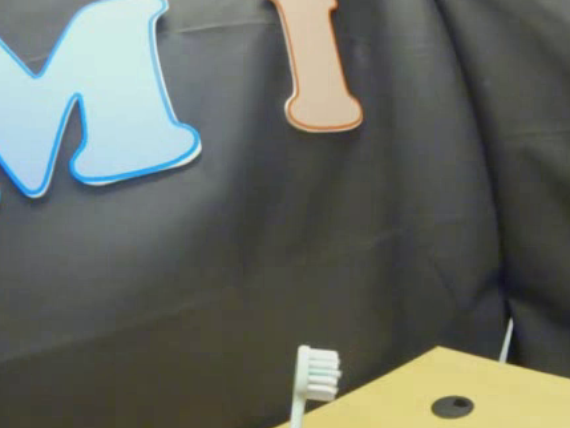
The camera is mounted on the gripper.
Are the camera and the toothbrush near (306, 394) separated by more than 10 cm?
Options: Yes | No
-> Yes
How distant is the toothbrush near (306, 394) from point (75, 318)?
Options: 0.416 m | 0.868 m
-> 0.416 m
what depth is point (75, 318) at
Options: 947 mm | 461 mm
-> 461 mm
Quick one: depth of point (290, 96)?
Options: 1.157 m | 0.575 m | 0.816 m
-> 0.575 m
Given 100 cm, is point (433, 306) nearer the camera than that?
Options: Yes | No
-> Yes
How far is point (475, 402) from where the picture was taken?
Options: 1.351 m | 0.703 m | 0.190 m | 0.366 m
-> 0.366 m
